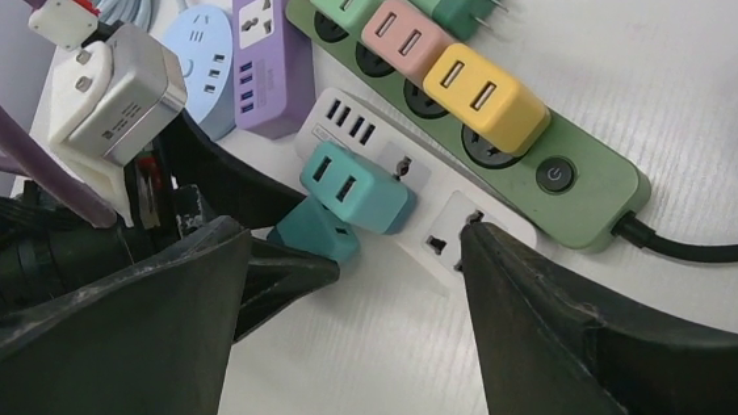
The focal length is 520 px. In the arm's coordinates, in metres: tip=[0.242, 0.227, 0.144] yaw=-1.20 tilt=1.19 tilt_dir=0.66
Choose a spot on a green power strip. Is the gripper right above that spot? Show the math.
Green power strip: pixel (579, 216)
Going straight down, the gripper lands at: (516, 254)
Gap right in the picture ≈ 0.039 m
Gap up in the picture ≈ 0.014 m
Picture right, in the arm's axes = (cos(yaw), sin(yaw)) = (cos(-1.20), sin(-1.20)) = (0.362, -0.932)
Picture up, in the arm's axes = (-sin(yaw), cos(yaw)) = (0.932, 0.362)
Move = gap right * picture right + gap up * picture up = 0.039 * (0.362, -0.932) + 0.014 * (0.932, 0.362) = (0.027, -0.031) m
New position = tip + move = (0.242, 0.227) + (0.027, -0.031) = (0.269, 0.196) m
Length of the move = sqrt(0.027^2 + (-0.031)^2) = 0.041 m
Lined up (within 0.02 m)? 0.041 >= 0.02, so no
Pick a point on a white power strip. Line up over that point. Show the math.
White power strip: pixel (451, 202)
Going straight down, the gripper lands at: (516, 254)
Gap right in the picture ≈ -0.020 m
Gap up in the picture ≈ 0.024 m
Picture right, in the arm's axes = (cos(yaw), sin(yaw)) = (cos(-1.20), sin(-1.20)) = (0.362, -0.932)
Picture up, in the arm's axes = (-sin(yaw), cos(yaw)) = (0.932, 0.362)
Move = gap right * picture right + gap up * picture up = -0.020 * (0.362, -0.932) + 0.024 * (0.932, 0.362) = (0.015, 0.027) m
New position = tip + move = (0.242, 0.227) + (0.015, 0.027) = (0.257, 0.254) m
Length of the move = sqrt(0.015^2 + 0.027^2) = 0.031 m
Lined up before the move (within 0.02 m)? 0.031 >= 0.02, so no
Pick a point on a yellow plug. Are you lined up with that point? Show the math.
Yellow plug: pixel (465, 84)
Going straight down, the gripper lands at: (516, 254)
Gap right in the picture ≈ 0.010 m (measured parallel to the ground, though from here the point appears left of the landing spot)
Gap up in the picture ≈ 0.064 m
Picture right, in the arm's axes = (cos(yaw), sin(yaw)) = (cos(-1.20), sin(-1.20)) = (0.362, -0.932)
Picture up, in the arm's axes = (-sin(yaw), cos(yaw)) = (0.932, 0.362)
Move = gap right * picture right + gap up * picture up = 0.010 * (0.362, -0.932) + 0.064 * (0.932, 0.362) = (0.063, 0.014) m
New position = tip + move = (0.242, 0.227) + (0.063, 0.014) = (0.305, 0.241) m
Length of the move = sqrt(0.063^2 + 0.014^2) = 0.065 m
Lined up (within 0.02 m)? 0.065 >= 0.02, so no
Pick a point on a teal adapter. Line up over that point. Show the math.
Teal adapter: pixel (360, 191)
Going straight down, the gripper lands at: (516, 254)
Gap right in the picture ≈ -0.043 m
Gap up in the picture ≈ 0.025 m
Picture right, in the arm's axes = (cos(yaw), sin(yaw)) = (cos(-1.20), sin(-1.20)) = (0.362, -0.932)
Picture up, in the arm's axes = (-sin(yaw), cos(yaw)) = (0.932, 0.362)
Move = gap right * picture right + gap up * picture up = -0.043 * (0.362, -0.932) + 0.025 * (0.932, 0.362) = (0.008, 0.049) m
New position = tip + move = (0.242, 0.227) + (0.008, 0.049) = (0.250, 0.276) m
Length of the move = sqrt(0.008^2 + 0.049^2) = 0.050 m
Lined up before the move (within 0.02 m)? 0.050 >= 0.02, so no
